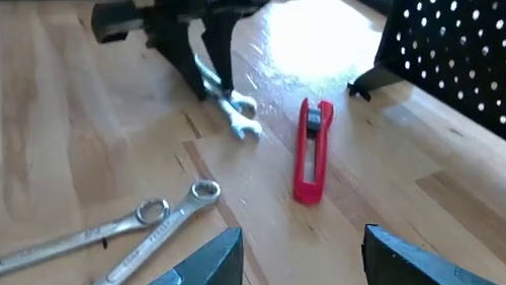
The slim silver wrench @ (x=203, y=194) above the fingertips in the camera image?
yes

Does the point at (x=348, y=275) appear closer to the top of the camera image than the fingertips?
no

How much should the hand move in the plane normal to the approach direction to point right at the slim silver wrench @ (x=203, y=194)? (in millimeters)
left by 65, down by 42

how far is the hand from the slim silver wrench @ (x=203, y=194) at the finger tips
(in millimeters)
160

